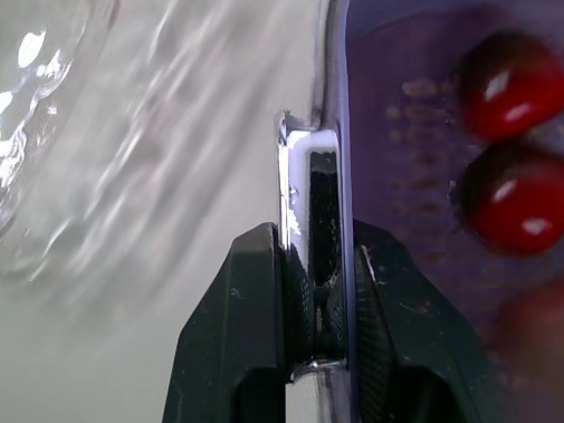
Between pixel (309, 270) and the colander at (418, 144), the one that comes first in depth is pixel (309, 270).
